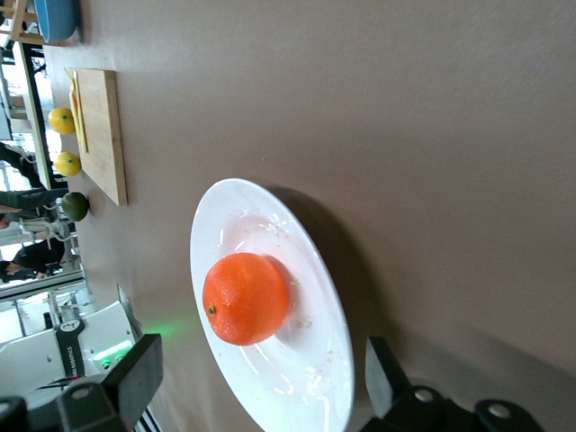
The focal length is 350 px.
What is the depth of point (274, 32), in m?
0.255
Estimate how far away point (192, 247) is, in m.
0.358
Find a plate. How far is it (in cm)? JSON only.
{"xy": [291, 380], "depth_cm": 30.0}
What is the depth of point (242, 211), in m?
0.296
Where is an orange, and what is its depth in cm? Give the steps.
Position in the image: (245, 294)
Opposite edges: (227, 255), (262, 339)
Size in pixels = sqrt((262 - 227)^2 + (339 - 255)^2) = 91 px
True size ≈ 7.1 cm
Distance from the camera = focal length * true size / size in pixels = 350 * 7.1 / 91 = 27.3 cm
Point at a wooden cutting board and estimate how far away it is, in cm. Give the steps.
Position in the image: (103, 159)
Opposite edges: (93, 69), (105, 192)
Size in pixels = sqrt((105 - 93)^2 + (192 - 69)^2) = 124 px
True size ≈ 23.6 cm
Distance from the camera = focal length * true size / size in pixels = 350 * 23.6 / 124 = 66.6 cm
